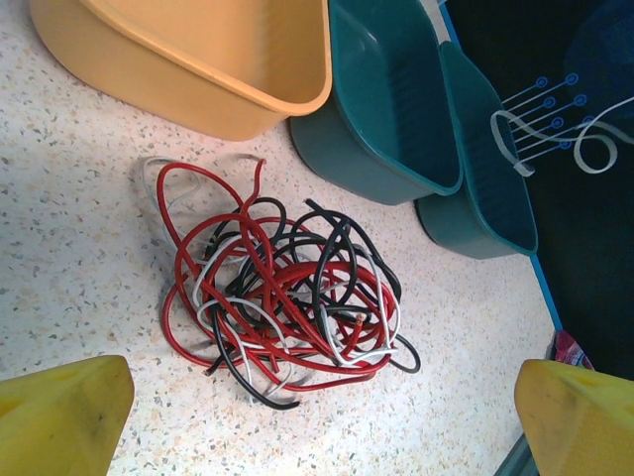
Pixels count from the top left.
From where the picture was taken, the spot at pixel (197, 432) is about 19 cm away.
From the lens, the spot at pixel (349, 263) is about 19 cm away.
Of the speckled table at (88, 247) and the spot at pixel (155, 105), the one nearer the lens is the speckled table at (88, 247).
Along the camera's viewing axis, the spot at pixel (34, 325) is 16 cm out.
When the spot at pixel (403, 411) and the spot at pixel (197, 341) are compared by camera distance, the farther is the spot at pixel (403, 411).
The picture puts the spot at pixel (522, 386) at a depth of 9 cm.
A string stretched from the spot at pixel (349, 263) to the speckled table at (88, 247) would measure 12 cm.
